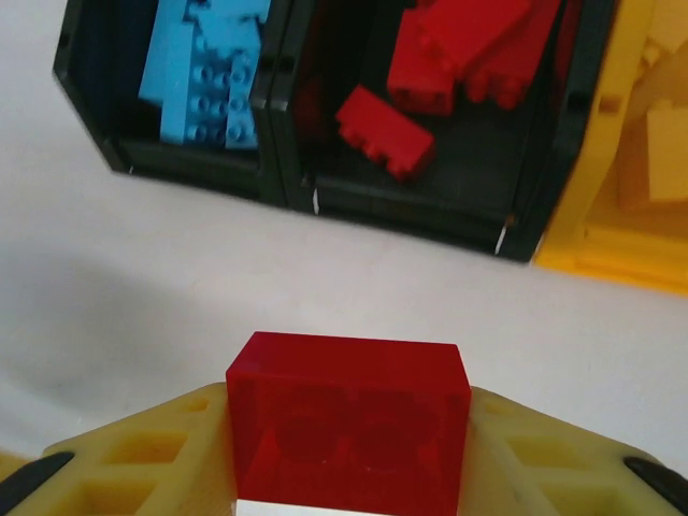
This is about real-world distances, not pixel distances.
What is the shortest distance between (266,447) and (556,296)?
183mm

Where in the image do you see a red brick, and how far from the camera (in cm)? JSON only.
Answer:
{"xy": [349, 415], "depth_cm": 8.0}

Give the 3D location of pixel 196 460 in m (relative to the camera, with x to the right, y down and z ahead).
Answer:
(-0.022, 0.031, 0.063)

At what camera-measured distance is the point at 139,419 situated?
0.075 meters

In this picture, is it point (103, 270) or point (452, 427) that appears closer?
point (452, 427)

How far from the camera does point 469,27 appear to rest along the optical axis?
18.3 centimetres

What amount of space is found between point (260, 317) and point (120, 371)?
0.362ft

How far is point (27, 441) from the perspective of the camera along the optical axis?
0.302 meters

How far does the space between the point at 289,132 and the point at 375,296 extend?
0.104m

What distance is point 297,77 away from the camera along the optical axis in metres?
0.173

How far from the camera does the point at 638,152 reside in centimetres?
18.4

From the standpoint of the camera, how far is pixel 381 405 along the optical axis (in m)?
0.079

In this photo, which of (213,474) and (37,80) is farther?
(37,80)

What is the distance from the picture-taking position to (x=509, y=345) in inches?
8.68

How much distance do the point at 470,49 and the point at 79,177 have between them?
0.272 metres

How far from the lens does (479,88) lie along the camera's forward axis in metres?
0.207

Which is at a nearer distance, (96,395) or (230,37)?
(230,37)

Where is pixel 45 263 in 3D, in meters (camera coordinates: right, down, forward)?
(-0.215, 0.004, 0.304)
